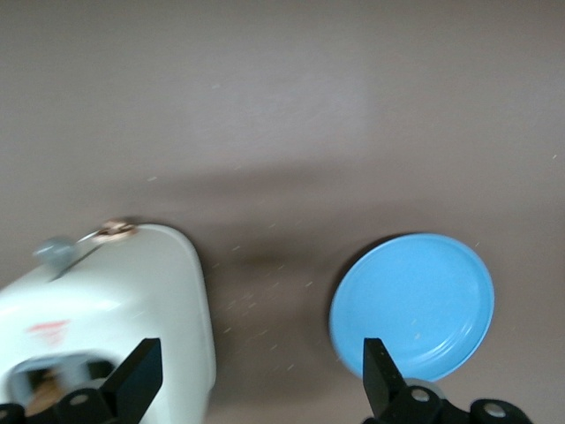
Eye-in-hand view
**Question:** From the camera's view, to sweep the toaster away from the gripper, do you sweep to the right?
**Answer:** no

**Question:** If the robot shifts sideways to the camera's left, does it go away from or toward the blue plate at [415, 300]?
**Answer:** away from

